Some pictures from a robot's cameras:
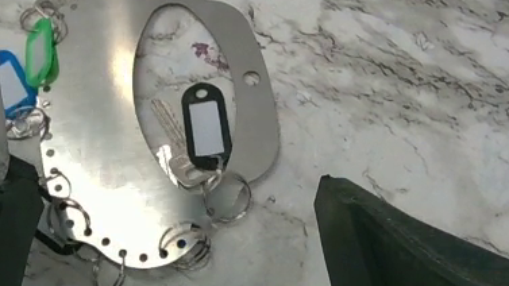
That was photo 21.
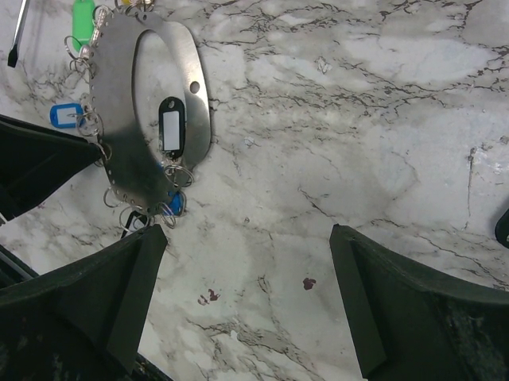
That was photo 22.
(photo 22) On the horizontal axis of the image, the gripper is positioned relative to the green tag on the right.
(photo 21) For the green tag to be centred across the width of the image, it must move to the right.
